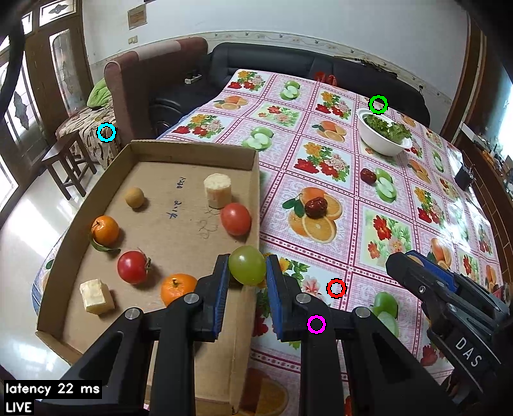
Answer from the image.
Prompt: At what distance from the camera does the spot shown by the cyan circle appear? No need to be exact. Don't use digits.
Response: one hundred fifteen centimetres

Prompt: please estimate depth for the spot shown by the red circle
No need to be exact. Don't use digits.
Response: eighteen centimetres

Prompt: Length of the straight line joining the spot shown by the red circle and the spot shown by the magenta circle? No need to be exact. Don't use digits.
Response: fifteen centimetres

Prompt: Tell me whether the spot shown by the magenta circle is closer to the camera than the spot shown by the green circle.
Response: yes

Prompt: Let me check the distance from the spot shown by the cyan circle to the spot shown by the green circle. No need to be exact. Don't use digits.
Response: one hundred sixty-six centimetres

